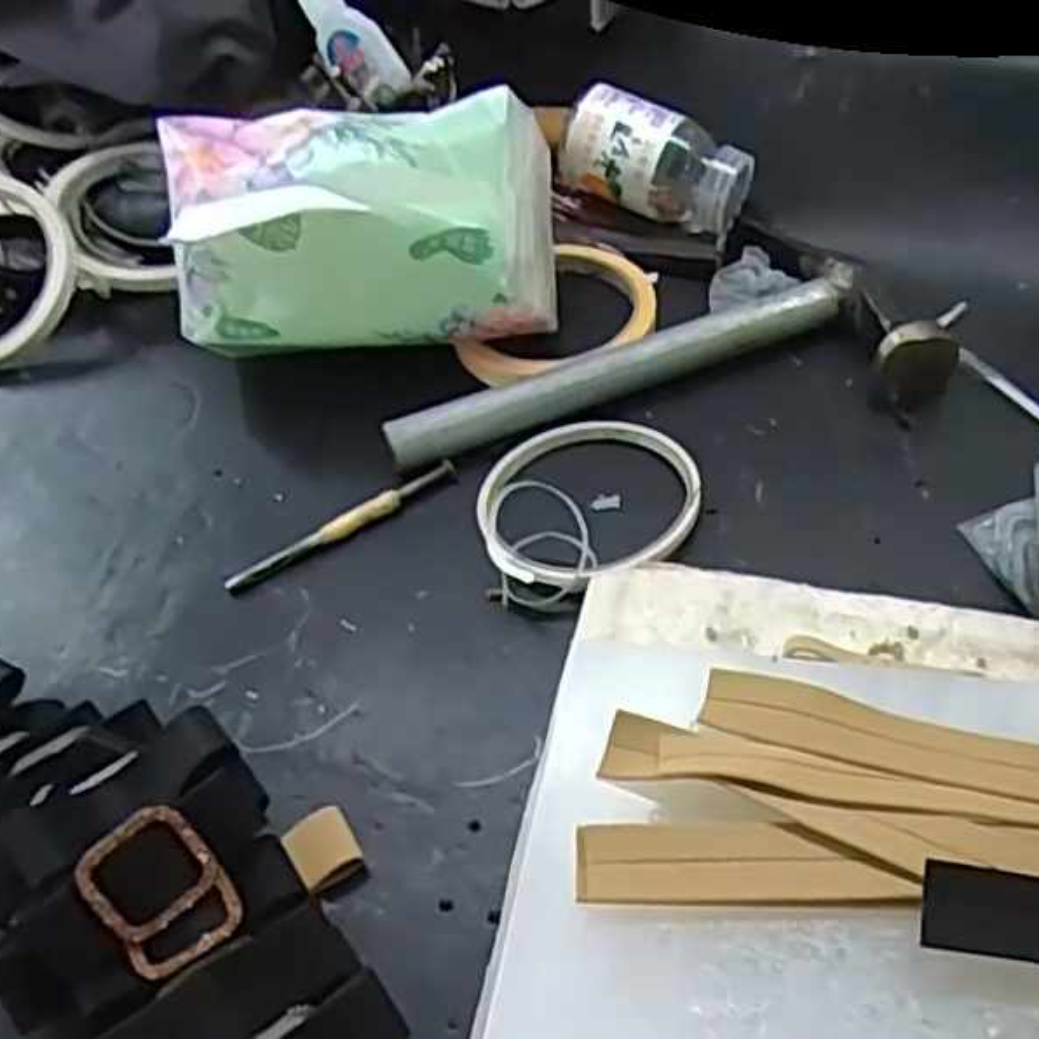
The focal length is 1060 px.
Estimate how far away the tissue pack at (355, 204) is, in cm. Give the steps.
Endpoints: (165, 237), (551, 209)
Real size ~ 16.3 cm
Size in the image = sqrt((551 - 165)**2 + (237 - 209)**2) = 387 px
Depth = focal length * real size / size in the image = 1060 * 16.3 / 387 = 44.6 cm
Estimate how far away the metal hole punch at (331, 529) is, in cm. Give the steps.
Endpoints: (225, 591), (454, 467)
Real size ~ 9.9 cm
Size in the image = sqrt((454 - 225)**2 + (591 - 467)**2) = 260 px
Depth = focal length * real size / size in the image = 1060 * 9.9 / 260 = 40.4 cm
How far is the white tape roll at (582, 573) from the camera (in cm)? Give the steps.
Endpoints: (475, 507), (702, 507)
Real size ~ 8.6 cm
Size in the image = 702 - 475 = 227 px
Depth = focal length * real size / size in the image = 1060 * 8.6 / 227 = 40.2 cm
